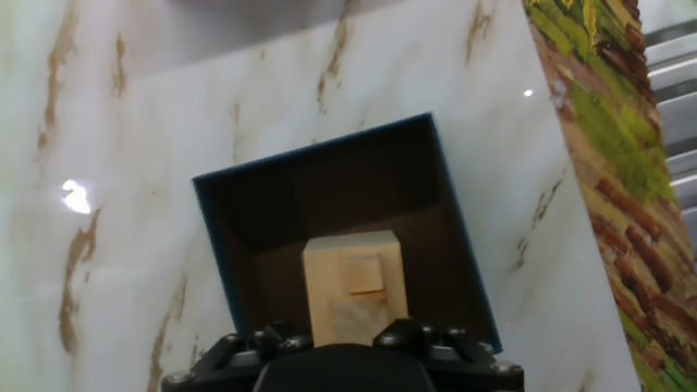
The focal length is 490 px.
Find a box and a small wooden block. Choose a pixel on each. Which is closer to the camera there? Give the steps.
Box: at (362, 183), depth ≈ 35.2 cm
Small wooden block: at (364, 268), depth ≈ 27.6 cm
Comparison: 27.6 < 35.2
Closer: small wooden block
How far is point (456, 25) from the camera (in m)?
0.349
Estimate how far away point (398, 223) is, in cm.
35.3
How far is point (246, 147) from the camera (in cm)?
35.5
